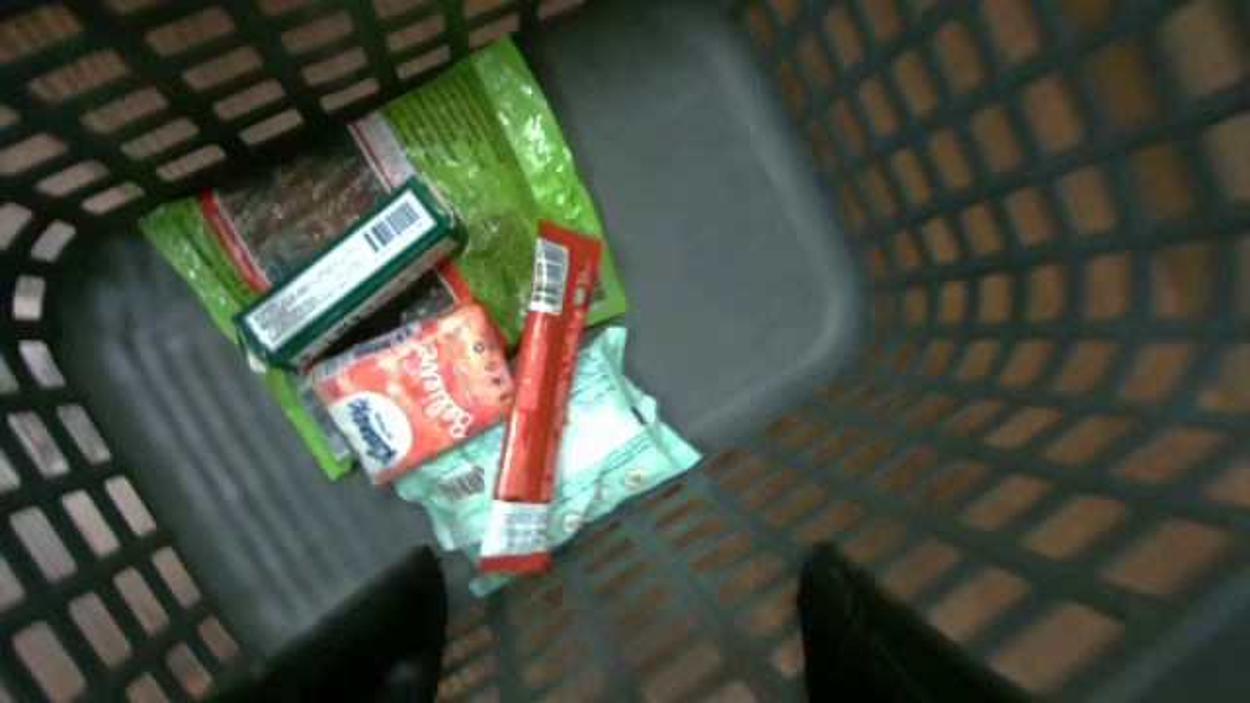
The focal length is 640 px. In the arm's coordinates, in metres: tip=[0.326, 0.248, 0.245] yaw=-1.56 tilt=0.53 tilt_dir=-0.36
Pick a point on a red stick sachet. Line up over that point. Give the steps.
Red stick sachet: at (532, 401)
Where the gripper would land: (537, 444)
Gap right in the image ≈ -0.003 m
Gap up in the image ≈ 0.019 m
Image right, in the arm's axes = (cos(yaw), sin(yaw)) = (cos(-1.56), sin(-1.56)) = (0.011, -1.000)
Image up, in the arm's axes = (-sin(yaw), cos(yaw)) = (1.000, 0.011)
Move = gap right × image right + gap up × image up = -0.003 × (0.011, -1.000) + 0.019 × (1.000, 0.011) = (0.019, 0.003) m
Target = tip + move = (0.326, 0.248) + (0.019, 0.003) = (0.345, 0.251) m
Distance to move = √(0.019² + 0.003²) = 0.019 m
Lined up before moving (within 0.02 m)? 0.019 < 0.02, so yes
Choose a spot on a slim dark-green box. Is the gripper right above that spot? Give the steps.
Slim dark-green box: at (350, 274)
Where the gripper would land: (537, 444)
Gap right in the image ≈ -0.075 m
Gap up in the image ≈ 0.070 m
Image right, in the arm's axes = (cos(yaw), sin(yaw)) = (cos(-1.56), sin(-1.56)) = (0.011, -1.000)
Image up, in the arm's axes = (-sin(yaw), cos(yaw)) = (1.000, 0.011)
Move = gap right × image right + gap up × image up = -0.075 × (0.011, -1.000) + 0.070 × (1.000, 0.011) = (0.069, 0.076) m
Target = tip + move = (0.326, 0.248) + (0.069, 0.076) = (0.395, 0.324) m
Distance to move = √(0.069² + 0.076²) = 0.103 m
Lined up (within 0.02 m)? 0.103 ≥ 0.02, so no
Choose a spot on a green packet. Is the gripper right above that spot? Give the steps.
Green packet: at (508, 147)
Where the gripper would land: (537, 444)
Gap right in the image ≈ -0.015 m
Gap up in the image ≈ 0.136 m
Image right, in the arm's axes = (cos(yaw), sin(yaw)) = (cos(-1.56), sin(-1.56)) = (0.011, -1.000)
Image up, in the arm's axes = (-sin(yaw), cos(yaw)) = (1.000, 0.011)
Move = gap right × image right + gap up × image up = -0.015 × (0.011, -1.000) + 0.136 × (1.000, 0.011) = (0.136, 0.016) m
Target = tip + move = (0.326, 0.248) + (0.136, 0.016) = (0.462, 0.264) m
Distance to move = √(0.136² + 0.016²) = 0.137 m
Lined up (within 0.02 m)? 0.137 ≥ 0.02, so no
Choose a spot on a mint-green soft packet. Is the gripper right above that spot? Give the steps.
Mint-green soft packet: at (614, 459)
Where the gripper would land: (537, 444)
Gap right in the image ≈ 0.036 m
Gap up in the image ≈ -0.008 m
Image right, in the arm's axes = (cos(yaw), sin(yaw)) = (cos(-1.56), sin(-1.56)) = (0.011, -1.000)
Image up, in the arm's axes = (-sin(yaw), cos(yaw)) = (1.000, 0.011)
Move = gap right × image right + gap up × image up = 0.036 × (0.011, -1.000) + (-0.008) × (1.000, 0.011) = (-0.008, -0.036) m
Target = tip + move = (0.326, 0.248) + (-0.008, -0.036) = (0.318, 0.212) m
Distance to move = √((-0.008)² + (-0.036)²) = 0.037 m
Lined up (within 0.02 m)? 0.037 ≥ 0.02, so no
